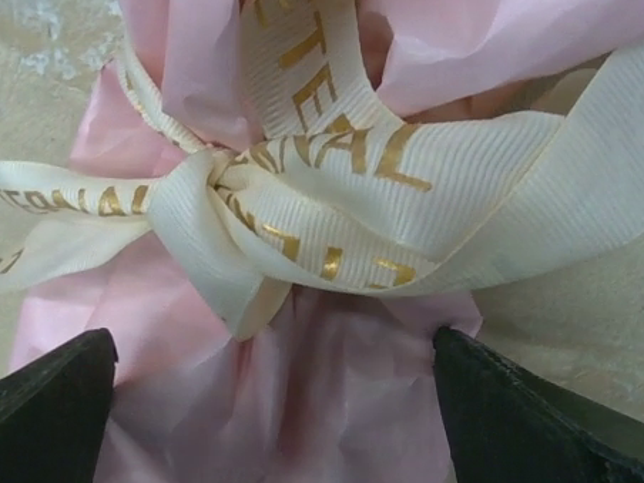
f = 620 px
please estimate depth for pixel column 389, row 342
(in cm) Approximately 14.3 centimetres.
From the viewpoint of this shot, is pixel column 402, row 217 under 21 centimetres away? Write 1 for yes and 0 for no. 1
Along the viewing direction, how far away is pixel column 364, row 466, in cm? Approximately 13.9 centimetres.
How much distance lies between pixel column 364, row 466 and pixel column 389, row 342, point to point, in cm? Approximately 2.9 centimetres.
